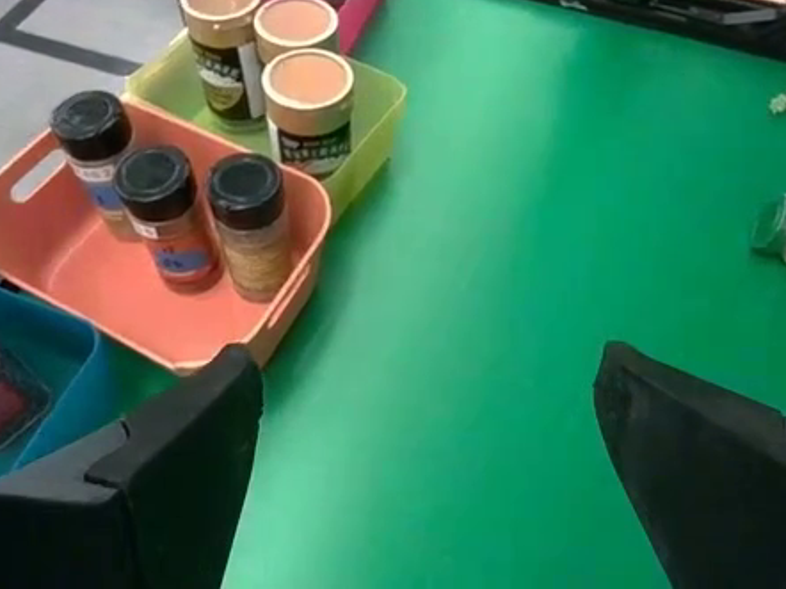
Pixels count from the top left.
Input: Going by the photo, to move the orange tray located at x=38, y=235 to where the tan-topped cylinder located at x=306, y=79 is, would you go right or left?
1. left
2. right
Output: 2. right
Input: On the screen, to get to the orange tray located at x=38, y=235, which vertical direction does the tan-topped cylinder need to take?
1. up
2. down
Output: 2. down
